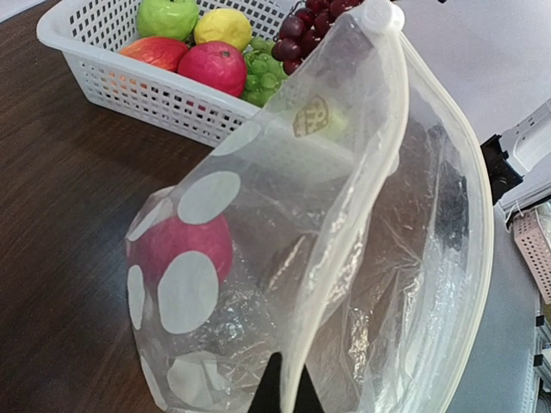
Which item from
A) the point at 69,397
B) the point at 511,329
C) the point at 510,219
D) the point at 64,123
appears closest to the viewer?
the point at 69,397

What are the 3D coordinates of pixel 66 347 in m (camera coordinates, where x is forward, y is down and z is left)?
(0.163, 0.101, 0.165)

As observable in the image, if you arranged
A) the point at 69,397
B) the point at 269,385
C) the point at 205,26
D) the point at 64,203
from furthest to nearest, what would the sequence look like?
the point at 205,26 > the point at 64,203 > the point at 69,397 > the point at 269,385

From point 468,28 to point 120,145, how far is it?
0.608 m

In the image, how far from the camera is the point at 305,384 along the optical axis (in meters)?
0.071

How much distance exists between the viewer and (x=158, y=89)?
196 millimetres

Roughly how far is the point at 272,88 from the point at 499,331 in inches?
22.54

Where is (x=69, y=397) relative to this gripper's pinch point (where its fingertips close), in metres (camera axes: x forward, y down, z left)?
(0.054, 0.085, 0.162)

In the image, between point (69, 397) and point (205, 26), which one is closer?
point (69, 397)

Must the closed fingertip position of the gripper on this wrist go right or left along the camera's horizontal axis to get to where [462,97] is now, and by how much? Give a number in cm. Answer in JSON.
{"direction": "right", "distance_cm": 38.8}

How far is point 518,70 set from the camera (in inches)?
15.89

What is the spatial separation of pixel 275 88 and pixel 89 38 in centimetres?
20.9

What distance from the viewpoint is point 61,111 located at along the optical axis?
0.226 m

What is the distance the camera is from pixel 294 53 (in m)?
0.243

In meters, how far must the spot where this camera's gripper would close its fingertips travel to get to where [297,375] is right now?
0.022

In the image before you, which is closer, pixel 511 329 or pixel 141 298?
pixel 141 298

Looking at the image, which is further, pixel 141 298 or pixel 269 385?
pixel 141 298

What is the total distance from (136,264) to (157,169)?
96 mm

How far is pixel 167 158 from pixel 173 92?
0.273ft

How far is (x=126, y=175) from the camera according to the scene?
239 mm

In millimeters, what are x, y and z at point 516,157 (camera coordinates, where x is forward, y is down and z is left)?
(323, -84, -340)

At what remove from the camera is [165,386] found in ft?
0.603

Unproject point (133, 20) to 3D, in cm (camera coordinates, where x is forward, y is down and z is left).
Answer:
(26.7, -23.8, 18.2)

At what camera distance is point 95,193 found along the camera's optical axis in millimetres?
219

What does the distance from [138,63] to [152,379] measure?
0.770 feet

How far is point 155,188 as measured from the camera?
0.811ft

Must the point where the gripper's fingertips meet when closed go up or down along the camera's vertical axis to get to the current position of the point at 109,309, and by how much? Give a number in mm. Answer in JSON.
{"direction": "down", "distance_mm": 21}
